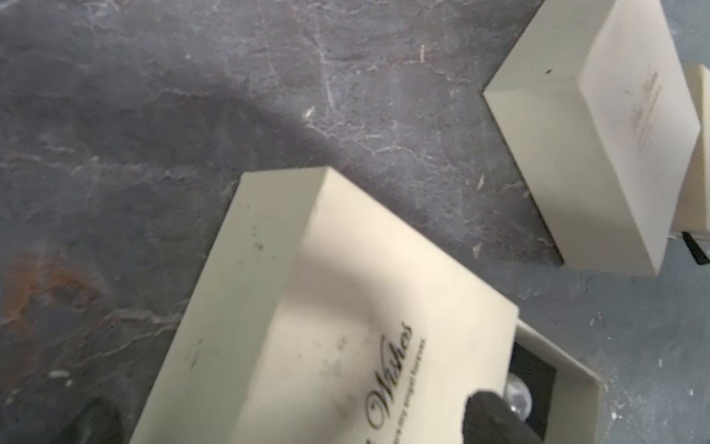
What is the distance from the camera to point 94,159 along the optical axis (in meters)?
0.100

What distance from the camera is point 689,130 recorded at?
0.250 meters

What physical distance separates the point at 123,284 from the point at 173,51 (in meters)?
0.052

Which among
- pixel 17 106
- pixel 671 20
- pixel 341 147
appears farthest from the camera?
pixel 671 20

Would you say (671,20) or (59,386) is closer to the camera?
(59,386)

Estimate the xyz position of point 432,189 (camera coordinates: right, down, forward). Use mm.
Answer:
(26, -12, 180)

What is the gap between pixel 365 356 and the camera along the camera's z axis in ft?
0.353

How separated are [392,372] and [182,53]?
0.084 m

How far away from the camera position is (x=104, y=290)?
0.340ft

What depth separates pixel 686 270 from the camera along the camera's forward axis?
1.160 ft

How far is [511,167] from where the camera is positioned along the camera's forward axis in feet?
0.702

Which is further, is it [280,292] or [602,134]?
[602,134]

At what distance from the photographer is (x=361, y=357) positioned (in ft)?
0.351

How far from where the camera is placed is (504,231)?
21.1cm

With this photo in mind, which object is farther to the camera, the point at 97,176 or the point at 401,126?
the point at 401,126

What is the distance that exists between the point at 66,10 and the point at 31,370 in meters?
0.070

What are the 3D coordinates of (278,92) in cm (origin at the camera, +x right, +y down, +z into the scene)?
(-2.1, -3.4, 13.3)

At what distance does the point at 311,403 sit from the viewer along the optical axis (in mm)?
98

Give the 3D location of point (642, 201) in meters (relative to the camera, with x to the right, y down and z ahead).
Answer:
(0.110, -0.009, 0.210)

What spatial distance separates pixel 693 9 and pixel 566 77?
28.4 cm

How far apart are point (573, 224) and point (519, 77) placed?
0.215ft

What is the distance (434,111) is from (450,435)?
0.323 ft

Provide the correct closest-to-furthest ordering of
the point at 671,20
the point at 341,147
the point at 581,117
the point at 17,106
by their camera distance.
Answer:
1. the point at 17,106
2. the point at 341,147
3. the point at 581,117
4. the point at 671,20
